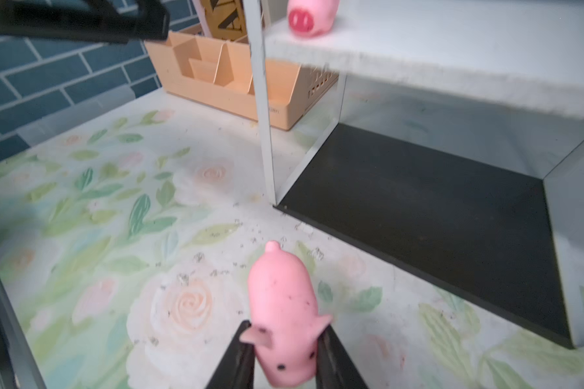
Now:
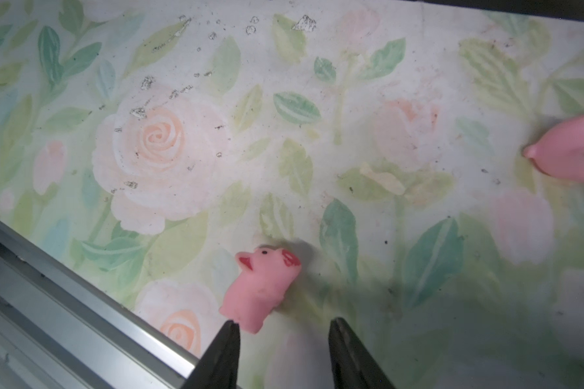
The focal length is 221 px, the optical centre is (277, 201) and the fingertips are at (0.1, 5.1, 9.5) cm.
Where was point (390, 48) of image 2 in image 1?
[372, 291]
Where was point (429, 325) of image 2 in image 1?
out of view
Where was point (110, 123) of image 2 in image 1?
[158, 280]
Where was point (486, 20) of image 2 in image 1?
[436, 293]
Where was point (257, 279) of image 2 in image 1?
out of view
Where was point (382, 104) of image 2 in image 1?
[364, 335]
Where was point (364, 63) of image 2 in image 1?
[353, 297]
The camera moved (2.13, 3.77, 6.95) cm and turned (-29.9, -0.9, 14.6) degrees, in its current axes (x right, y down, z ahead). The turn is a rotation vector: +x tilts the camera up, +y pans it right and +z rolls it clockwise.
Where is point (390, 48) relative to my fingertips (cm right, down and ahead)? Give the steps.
In image 1: (372, 291)
Lens distortion: small, but non-square pixels can throw off triangulation
Estimated depth ≈ 15.0 cm
Right of the camera ≈ 7.7 cm
Down from the camera ≈ -9.8 cm
From the fingertips = (right, down, depth) - fingertips = (7.7, -9.8, 15.0) - (0.1, 5.1, 9.5) = (7.6, -14.9, 5.5) cm
Is that point where the fingertips would close? no
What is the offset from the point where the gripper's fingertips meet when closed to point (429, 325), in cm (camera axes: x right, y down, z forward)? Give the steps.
In image 1: out of view, so can't triangulate
Estimated depth ≈ 12.1 cm
Right of the camera ≈ 8.3 cm
Down from the camera ≈ 6.3 cm
From the fingertips = (right, down, depth) - fingertips = (8.3, 6.3, 12.1) - (0.1, 5.1, 9.5) = (8.2, 1.2, 2.6) cm
Is that point where the fingertips would close? no
